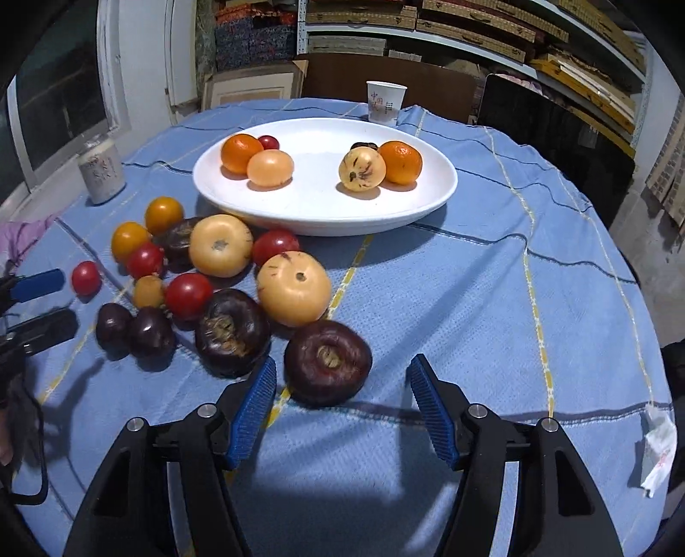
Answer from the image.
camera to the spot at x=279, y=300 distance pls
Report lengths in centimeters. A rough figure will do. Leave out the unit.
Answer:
13
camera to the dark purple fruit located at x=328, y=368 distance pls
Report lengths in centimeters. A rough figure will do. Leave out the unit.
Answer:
12
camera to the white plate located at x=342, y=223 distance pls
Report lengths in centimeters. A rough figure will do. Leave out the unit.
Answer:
15
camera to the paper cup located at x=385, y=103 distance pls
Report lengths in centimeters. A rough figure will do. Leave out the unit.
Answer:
37
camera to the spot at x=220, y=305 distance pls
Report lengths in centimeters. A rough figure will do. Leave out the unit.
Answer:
13
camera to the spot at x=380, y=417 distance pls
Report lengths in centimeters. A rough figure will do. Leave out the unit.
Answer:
12
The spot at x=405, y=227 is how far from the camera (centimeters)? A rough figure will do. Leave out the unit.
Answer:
21
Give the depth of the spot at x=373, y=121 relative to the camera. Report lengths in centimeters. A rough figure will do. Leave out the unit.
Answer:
41
